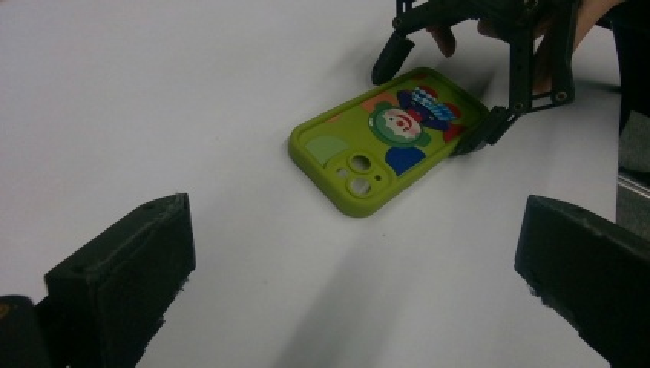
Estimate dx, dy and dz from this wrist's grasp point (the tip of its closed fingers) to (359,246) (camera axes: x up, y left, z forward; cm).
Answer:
(-2.9, -1.0, 7.5)

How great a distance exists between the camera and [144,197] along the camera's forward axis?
0.619 feet

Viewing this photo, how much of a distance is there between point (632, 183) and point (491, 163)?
1313 mm

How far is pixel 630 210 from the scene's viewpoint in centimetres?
107.5

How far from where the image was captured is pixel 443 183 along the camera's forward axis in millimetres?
221

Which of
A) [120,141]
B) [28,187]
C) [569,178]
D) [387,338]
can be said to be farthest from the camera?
[569,178]

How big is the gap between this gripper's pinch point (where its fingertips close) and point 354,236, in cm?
8.2

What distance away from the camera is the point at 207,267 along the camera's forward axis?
0.17 meters

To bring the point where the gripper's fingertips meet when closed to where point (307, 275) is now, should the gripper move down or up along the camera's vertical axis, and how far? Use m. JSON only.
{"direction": "down", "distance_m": 0.042}

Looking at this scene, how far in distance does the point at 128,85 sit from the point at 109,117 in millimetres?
34

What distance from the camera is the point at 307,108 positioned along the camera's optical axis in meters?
0.25

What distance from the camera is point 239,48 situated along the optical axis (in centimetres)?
28.0

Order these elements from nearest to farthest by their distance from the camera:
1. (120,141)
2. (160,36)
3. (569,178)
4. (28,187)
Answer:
(28,187) → (120,141) → (569,178) → (160,36)

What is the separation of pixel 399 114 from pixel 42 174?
0.23 meters

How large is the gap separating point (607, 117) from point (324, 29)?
10.41 inches

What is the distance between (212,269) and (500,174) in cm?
19.9

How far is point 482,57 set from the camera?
0.32 metres

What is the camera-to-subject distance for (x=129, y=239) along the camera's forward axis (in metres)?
0.07

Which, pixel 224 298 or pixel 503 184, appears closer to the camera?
pixel 224 298

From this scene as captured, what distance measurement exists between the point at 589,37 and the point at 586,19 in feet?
0.69

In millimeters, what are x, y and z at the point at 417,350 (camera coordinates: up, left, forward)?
(-81, -46, 159)

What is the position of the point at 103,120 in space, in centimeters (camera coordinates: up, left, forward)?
(4.1, 14.5, 21.8)

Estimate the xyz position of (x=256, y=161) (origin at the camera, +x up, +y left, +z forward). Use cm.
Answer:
(1.4, 4.3, 21.3)

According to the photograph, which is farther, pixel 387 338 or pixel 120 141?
pixel 120 141

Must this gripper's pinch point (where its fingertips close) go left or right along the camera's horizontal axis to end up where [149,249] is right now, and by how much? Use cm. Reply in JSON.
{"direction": "left", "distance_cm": 4.7}

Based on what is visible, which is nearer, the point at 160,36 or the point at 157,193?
the point at 157,193

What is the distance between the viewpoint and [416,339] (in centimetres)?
16.2
